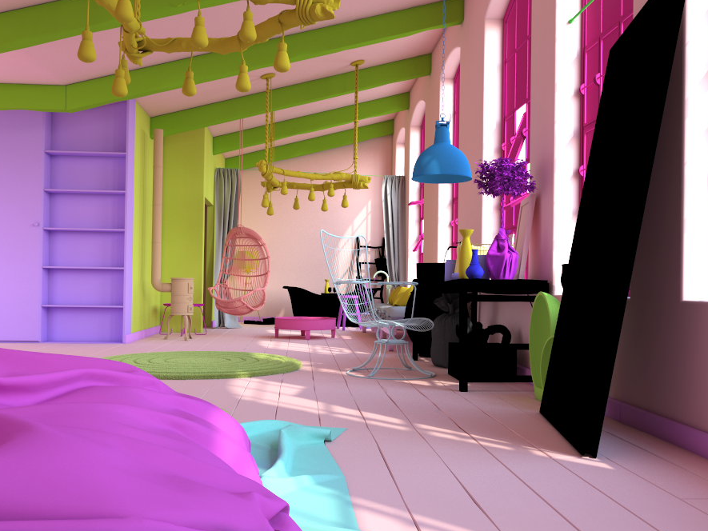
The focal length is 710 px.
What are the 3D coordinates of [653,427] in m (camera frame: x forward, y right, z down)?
(3.64, 1.54, 0.83)

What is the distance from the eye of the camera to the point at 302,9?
13.5 feet

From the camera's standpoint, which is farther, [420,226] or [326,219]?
[326,219]

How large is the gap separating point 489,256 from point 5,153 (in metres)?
6.27

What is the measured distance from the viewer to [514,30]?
7.05 metres

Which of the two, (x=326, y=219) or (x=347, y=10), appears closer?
(x=347, y=10)

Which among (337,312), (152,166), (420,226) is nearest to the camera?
(152,166)

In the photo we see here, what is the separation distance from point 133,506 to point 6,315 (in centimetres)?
797

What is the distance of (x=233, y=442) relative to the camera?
237 cm

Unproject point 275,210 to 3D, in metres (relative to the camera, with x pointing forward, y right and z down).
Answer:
(14.26, -1.58, -1.10)

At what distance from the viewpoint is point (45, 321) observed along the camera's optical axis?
28.6 feet

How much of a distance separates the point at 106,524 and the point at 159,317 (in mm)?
9700

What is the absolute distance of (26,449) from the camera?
149 cm

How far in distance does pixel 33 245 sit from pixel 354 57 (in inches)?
187

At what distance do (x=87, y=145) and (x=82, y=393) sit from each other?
24.1ft

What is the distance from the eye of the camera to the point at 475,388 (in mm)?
5290

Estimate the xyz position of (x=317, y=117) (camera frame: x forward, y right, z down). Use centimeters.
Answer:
(1217, -63, -253)

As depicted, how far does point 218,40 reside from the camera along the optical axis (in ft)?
16.0

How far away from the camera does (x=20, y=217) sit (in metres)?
8.56

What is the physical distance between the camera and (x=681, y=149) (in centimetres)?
349

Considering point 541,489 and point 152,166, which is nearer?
point 541,489

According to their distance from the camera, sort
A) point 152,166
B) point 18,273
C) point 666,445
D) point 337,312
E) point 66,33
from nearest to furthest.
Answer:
point 666,445
point 66,33
point 18,273
point 152,166
point 337,312

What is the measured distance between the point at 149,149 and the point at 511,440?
306 inches
